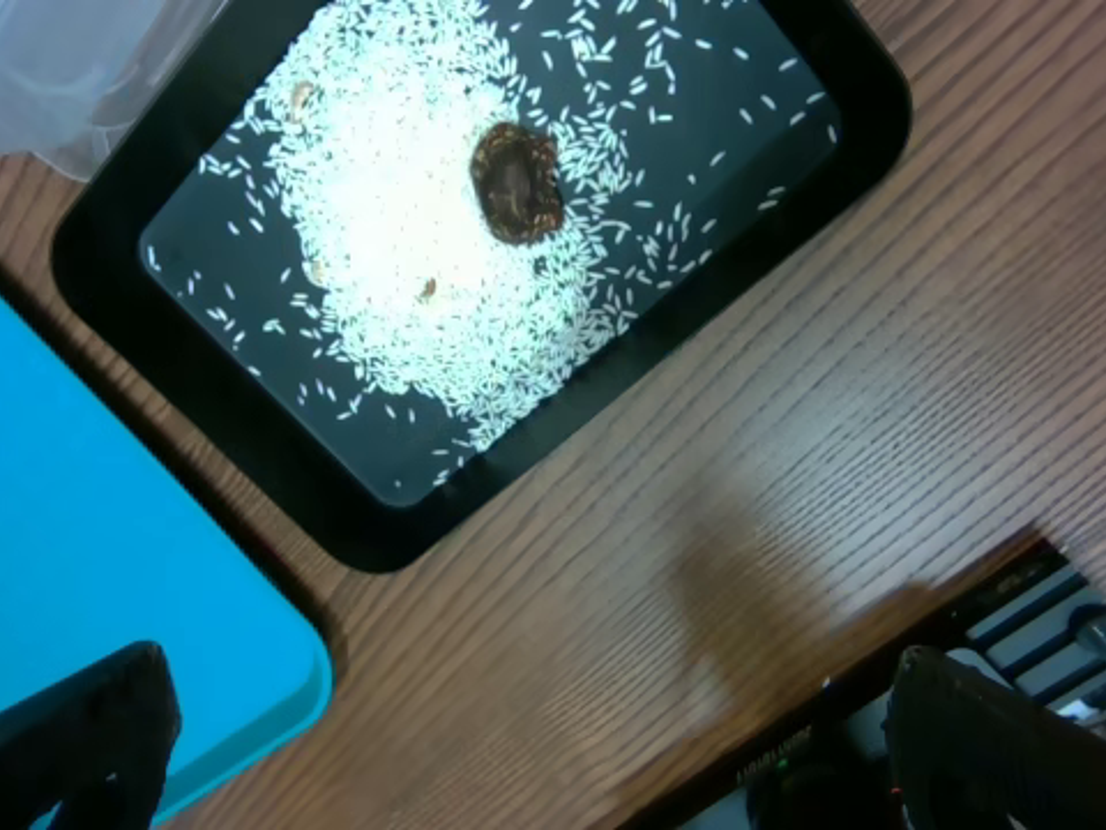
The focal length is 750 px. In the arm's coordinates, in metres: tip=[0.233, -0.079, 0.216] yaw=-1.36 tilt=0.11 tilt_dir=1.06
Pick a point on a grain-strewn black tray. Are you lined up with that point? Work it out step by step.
Grain-strewn black tray: pixel (328, 462)
Where the gripper would land: (579, 307)
Gap right in the image ≈ -0.112 m
Gap up in the image ≈ -0.073 m
Image right, in the arm's axes = (cos(yaw), sin(yaw)) = (cos(-1.36), sin(-1.36)) = (0.209, -0.978)
Image up, in the arm's axes = (-sin(yaw), cos(yaw)) = (0.978, 0.209)
Move = gap right × image right + gap up × image up = -0.112 × (0.209, -0.978) + (-0.073) × (0.978, 0.209) = (-0.095, 0.094) m
Goal = tip + move = (0.233, -0.079) + (-0.095, 0.094) = (0.138, 0.015) m
Distance to move = √((-0.095)² + 0.094²) = 0.134 m
Lined up (within 0.02 m)? 0.134 ≥ 0.02, so no
